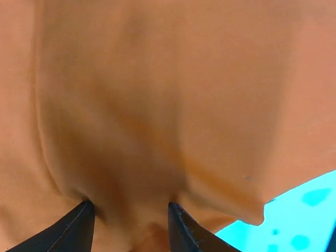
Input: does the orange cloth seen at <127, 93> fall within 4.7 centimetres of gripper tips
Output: no
